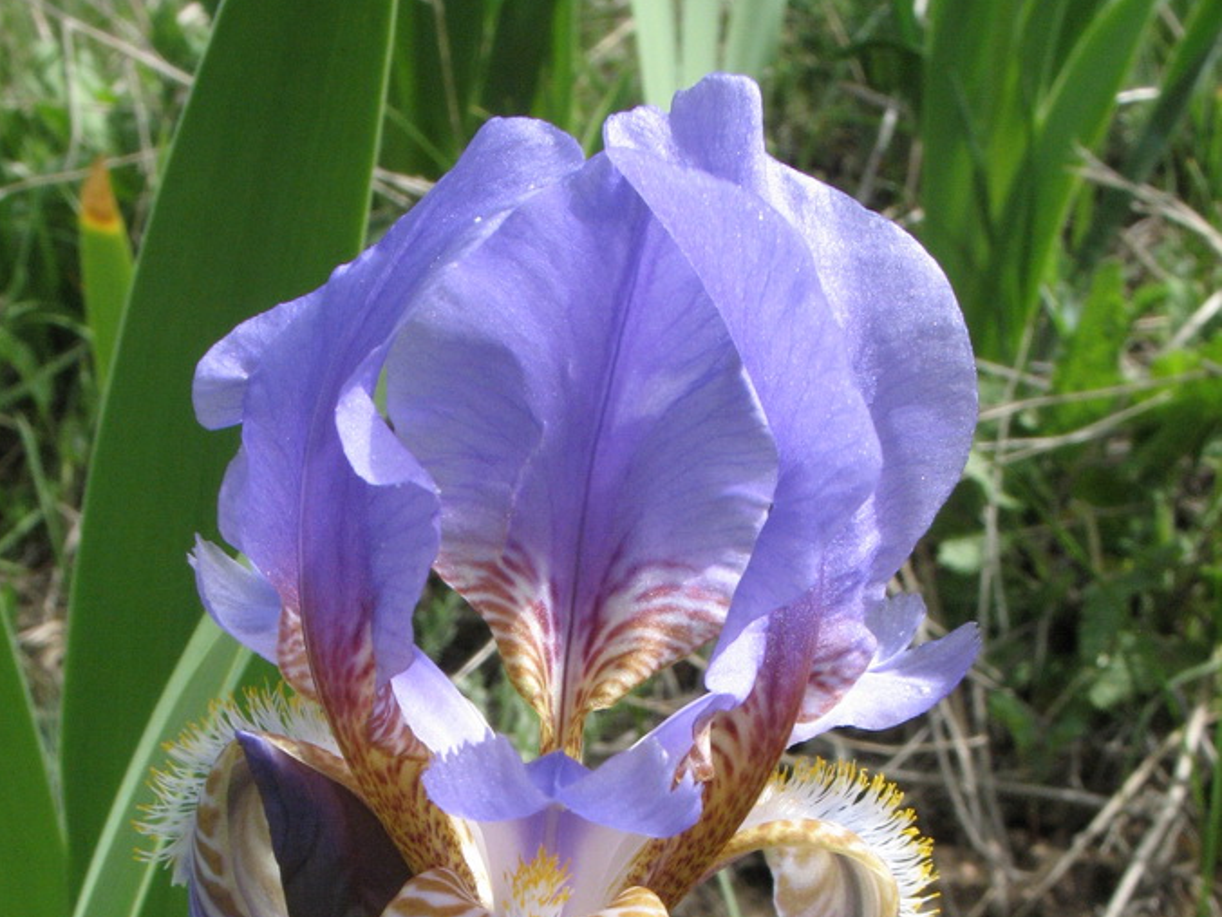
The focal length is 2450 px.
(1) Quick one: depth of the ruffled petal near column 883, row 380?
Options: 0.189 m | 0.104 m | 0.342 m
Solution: 0.189 m
